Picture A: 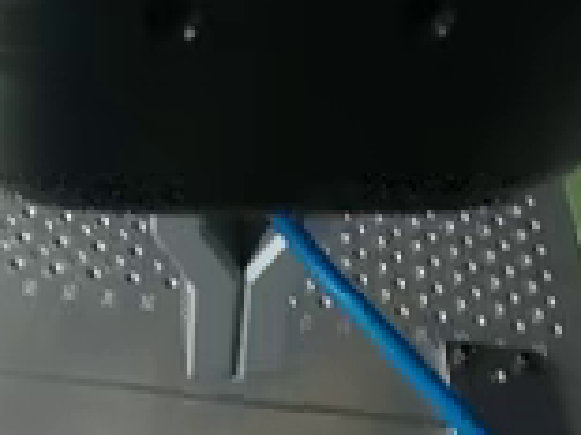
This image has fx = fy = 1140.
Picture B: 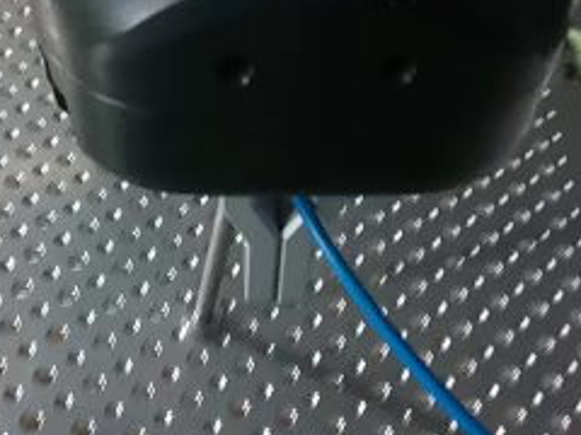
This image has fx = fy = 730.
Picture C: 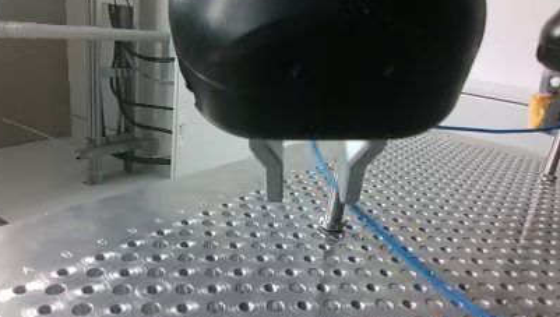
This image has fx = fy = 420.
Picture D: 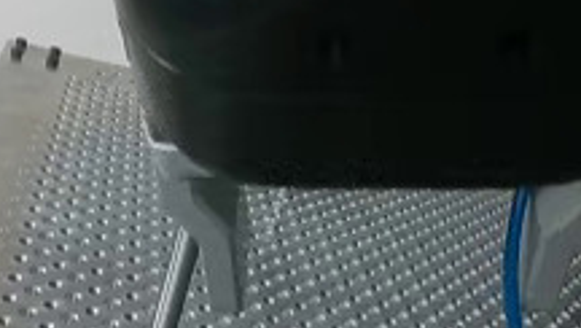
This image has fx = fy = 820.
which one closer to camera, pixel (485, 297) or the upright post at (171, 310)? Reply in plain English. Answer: In the depth comparison of pixel (485, 297) and the upright post at (171, 310), the closer one is the upright post at (171, 310).
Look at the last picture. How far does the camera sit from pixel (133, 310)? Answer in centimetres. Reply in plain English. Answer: Looking through the camera, pixel (133, 310) is about 43.1 cm away.
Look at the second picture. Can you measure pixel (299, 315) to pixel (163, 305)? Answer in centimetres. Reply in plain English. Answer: As the crow flies, pixel (299, 315) to pixel (163, 305) is 6.2 cm.
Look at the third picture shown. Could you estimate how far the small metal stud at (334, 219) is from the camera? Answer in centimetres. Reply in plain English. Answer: The camera sees the small metal stud at (334, 219) at a depth of 28.5 cm.
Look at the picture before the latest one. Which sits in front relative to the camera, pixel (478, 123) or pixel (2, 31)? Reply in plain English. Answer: Of pixel (478, 123) and pixel (2, 31), the one in front from the camera's view is pixel (478, 123).
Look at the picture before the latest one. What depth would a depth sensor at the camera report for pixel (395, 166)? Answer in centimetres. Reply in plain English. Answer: Relative to the camera, pixel (395, 166) sits at a depth of 45.8 cm.
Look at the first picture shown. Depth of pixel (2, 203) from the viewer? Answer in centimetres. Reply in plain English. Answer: From the lens, pixel (2, 203) is about 60.0 cm away.
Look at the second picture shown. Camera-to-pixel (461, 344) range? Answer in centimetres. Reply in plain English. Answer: Pixel (461, 344) sits 34.5 cm from the camera.
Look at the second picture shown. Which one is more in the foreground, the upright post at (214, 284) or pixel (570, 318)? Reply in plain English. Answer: Of the upright post at (214, 284) and pixel (570, 318), the shallower in depth is the upright post at (214, 284).
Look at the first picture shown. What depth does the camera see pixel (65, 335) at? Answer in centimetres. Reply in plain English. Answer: From the lens, pixel (65, 335) is about 54.0 cm away.
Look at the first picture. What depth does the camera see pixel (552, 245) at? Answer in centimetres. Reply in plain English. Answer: In camera coordinates, pixel (552, 245) has a depth of 65.6 cm.
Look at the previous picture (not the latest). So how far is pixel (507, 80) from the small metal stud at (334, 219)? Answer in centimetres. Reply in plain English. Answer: The real-world distance between pixel (507, 80) and the small metal stud at (334, 219) is approximately 116.4 cm.
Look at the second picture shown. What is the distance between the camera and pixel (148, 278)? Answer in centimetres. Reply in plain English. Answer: From the lens, pixel (148, 278) is about 32.9 cm away.
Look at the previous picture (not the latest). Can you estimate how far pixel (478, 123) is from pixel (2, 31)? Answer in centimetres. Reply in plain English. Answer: distance from pixel (2, 31) to pixel (478, 123) is roughly 151.7 cm
